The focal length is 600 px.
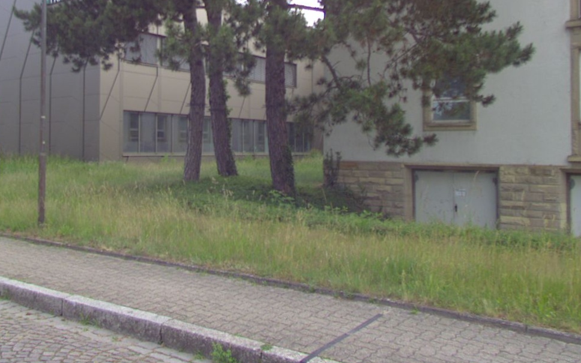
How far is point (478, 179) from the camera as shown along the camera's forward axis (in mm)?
18912

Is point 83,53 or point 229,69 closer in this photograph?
point 229,69

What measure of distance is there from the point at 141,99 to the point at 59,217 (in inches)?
823

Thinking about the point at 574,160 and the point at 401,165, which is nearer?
the point at 574,160

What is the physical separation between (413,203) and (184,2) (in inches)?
402

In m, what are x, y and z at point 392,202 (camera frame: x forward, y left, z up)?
(19.84, -3.14, -0.62)

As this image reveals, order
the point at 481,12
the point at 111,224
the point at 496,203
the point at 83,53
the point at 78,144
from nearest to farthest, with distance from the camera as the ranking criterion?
the point at 111,224
the point at 83,53
the point at 481,12
the point at 496,203
the point at 78,144

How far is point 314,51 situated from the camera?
1122 centimetres

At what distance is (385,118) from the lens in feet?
41.0

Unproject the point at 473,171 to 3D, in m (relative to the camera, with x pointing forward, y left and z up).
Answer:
(18.99, -5.32, 0.35)

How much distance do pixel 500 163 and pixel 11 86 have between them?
25.3m

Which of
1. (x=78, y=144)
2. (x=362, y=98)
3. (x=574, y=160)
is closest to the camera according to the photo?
(x=362, y=98)

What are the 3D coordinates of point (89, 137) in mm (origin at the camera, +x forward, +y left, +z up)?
(27526, 9549, 2018)

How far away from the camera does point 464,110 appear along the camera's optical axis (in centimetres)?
1319

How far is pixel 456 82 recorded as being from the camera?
44.0ft

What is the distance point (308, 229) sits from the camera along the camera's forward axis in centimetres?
1013

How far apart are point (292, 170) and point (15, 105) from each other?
65.6 ft

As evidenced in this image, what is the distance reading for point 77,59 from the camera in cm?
1480

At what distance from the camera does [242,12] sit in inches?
434

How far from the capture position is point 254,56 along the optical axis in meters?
11.5

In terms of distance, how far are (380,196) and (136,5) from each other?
1076 cm

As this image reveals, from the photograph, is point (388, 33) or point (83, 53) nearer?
point (388, 33)

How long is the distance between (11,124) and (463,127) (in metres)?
23.7
